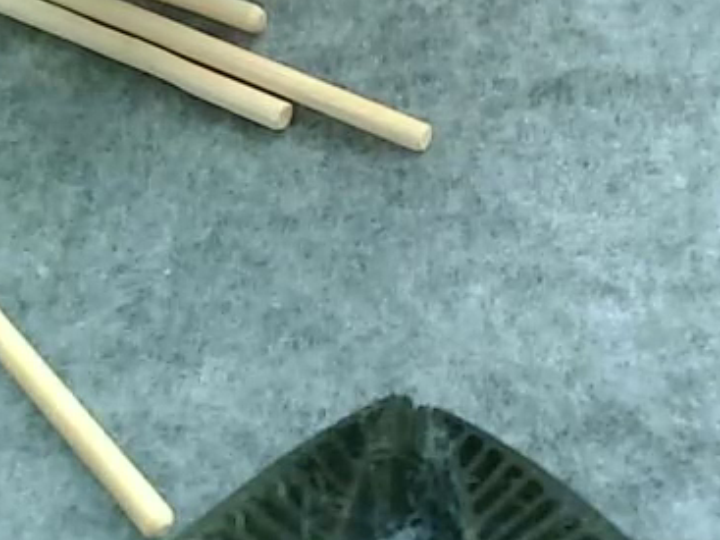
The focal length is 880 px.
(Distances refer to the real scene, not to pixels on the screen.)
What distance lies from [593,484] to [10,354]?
108mm

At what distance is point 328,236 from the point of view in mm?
166

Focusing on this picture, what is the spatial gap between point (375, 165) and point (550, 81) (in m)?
0.04

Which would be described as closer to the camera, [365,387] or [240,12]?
[365,387]

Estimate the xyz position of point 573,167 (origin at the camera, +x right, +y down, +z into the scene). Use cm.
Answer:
(3.9, -1.9, 15.8)

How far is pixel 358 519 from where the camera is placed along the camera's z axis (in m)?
0.11

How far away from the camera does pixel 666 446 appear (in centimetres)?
14.0

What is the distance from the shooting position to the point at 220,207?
173 mm

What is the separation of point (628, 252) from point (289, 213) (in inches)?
2.50

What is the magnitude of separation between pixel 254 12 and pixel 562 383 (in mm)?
95

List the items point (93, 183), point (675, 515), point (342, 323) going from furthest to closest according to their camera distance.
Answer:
point (93, 183), point (342, 323), point (675, 515)

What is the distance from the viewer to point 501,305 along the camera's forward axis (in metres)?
0.15

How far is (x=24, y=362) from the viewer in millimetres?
171

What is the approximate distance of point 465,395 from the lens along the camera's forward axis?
15.1 centimetres

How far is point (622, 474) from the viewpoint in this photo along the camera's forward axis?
14.1cm

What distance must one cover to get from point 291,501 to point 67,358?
79 mm

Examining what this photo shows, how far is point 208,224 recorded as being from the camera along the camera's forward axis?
173 mm

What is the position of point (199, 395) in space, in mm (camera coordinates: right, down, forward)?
(-28, 22, 162)

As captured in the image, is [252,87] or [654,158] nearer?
[654,158]

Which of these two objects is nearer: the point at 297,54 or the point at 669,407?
the point at 669,407

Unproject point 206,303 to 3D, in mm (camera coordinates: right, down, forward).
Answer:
(-28, 6, 168)

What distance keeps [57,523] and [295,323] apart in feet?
0.17

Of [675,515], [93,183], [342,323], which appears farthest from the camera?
[93,183]
